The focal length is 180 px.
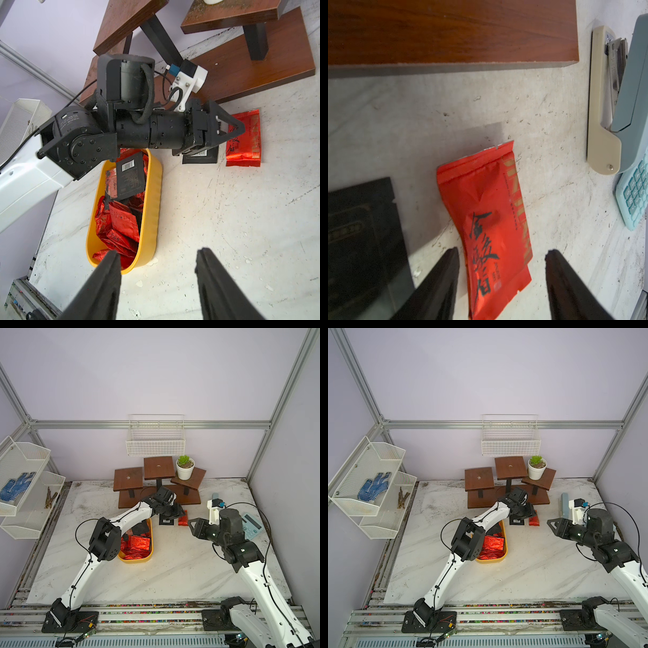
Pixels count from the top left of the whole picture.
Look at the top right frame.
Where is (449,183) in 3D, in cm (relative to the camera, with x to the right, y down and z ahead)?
(-2.0, 1.1, 9.8)

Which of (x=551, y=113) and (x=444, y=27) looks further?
(x=551, y=113)

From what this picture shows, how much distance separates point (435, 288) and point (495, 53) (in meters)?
0.11

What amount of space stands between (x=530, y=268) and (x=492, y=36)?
0.17m

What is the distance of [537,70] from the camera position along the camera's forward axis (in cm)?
14.4

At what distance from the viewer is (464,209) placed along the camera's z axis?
10.0cm

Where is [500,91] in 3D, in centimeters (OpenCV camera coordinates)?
(0.9, -4.5, 12.6)

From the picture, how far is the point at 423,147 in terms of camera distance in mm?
102

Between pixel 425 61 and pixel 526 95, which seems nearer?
pixel 425 61

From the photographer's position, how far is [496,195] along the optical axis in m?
0.11

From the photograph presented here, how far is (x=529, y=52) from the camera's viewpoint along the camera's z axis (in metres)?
0.12

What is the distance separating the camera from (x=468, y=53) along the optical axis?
9.4cm

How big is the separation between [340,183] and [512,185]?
87mm

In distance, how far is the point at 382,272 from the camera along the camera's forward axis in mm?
94

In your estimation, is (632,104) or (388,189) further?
(632,104)

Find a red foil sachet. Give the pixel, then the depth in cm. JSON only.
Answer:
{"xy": [488, 216], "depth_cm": 10.7}

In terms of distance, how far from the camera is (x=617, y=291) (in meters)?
0.31

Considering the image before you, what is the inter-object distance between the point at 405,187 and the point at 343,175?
0.03m
